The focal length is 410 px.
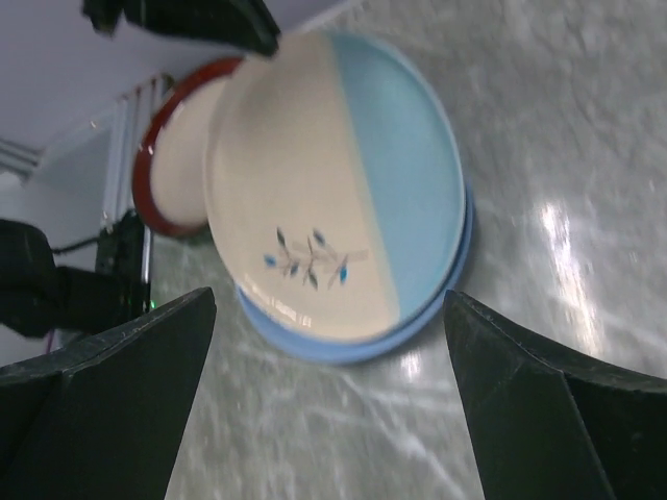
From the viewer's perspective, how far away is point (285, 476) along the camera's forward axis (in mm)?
301

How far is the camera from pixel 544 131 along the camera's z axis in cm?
27.8

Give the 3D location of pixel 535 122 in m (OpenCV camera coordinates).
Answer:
(0.135, -0.087, 0.283)

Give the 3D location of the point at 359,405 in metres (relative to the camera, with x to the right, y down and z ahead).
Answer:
(0.012, 0.112, 0.289)

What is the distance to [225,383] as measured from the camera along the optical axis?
0.350m

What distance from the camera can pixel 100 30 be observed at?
21.9cm

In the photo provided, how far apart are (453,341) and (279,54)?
0.723 ft

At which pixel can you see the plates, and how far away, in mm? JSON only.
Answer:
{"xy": [334, 177], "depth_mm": 278}

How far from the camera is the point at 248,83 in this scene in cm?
28.5

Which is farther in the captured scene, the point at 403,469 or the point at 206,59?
the point at 206,59

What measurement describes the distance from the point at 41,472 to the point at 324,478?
25.5 centimetres

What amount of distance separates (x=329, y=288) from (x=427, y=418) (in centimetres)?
10.6

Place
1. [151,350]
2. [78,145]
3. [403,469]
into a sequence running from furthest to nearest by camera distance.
[78,145] > [403,469] > [151,350]

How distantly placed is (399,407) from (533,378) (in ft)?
0.696

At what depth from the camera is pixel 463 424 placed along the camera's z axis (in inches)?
9.99

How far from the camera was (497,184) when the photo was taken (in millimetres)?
284

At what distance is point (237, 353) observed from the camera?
1.158 ft

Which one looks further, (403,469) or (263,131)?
(263,131)
